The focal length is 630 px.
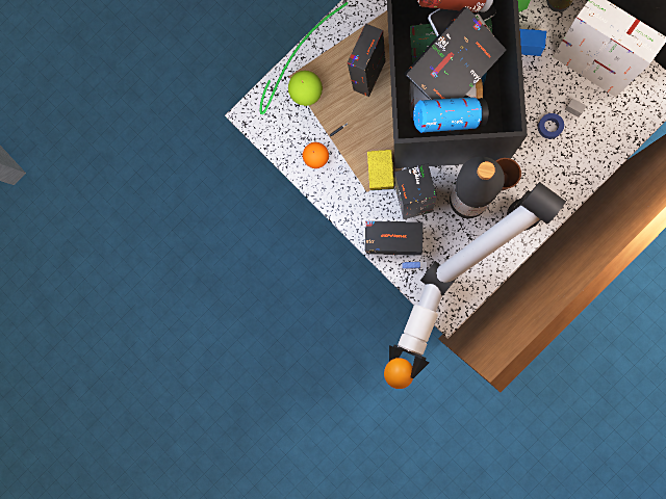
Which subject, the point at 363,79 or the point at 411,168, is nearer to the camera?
the point at 411,168

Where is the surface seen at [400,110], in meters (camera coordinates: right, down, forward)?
(0.157, -0.325, 1.466)

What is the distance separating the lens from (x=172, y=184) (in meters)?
2.409

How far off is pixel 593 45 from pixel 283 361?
149.4cm

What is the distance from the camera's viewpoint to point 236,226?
7.762ft

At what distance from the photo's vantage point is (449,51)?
1256mm

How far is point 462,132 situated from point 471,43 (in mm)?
239

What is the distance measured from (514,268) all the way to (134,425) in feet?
5.217

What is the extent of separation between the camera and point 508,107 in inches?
53.17

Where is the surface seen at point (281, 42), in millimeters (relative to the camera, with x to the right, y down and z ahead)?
(-197, -796, 2415)

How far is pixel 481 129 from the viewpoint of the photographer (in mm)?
1441

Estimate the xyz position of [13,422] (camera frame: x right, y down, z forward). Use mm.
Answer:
(-1196, 648, 2390)

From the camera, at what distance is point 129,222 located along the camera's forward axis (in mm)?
2414

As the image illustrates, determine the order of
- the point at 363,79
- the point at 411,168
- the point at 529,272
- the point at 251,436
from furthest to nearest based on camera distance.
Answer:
1. the point at 251,436
2. the point at 529,272
3. the point at 363,79
4. the point at 411,168

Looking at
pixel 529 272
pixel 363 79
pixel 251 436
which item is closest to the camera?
pixel 363 79

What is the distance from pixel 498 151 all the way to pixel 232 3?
1.540 meters

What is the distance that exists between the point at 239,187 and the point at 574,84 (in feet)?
4.331

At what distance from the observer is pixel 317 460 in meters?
2.251

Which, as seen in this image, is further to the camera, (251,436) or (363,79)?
(251,436)

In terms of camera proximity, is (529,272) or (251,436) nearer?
(529,272)

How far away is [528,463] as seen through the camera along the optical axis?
2169 mm

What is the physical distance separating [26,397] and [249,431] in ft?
2.815

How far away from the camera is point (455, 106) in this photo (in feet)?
4.046
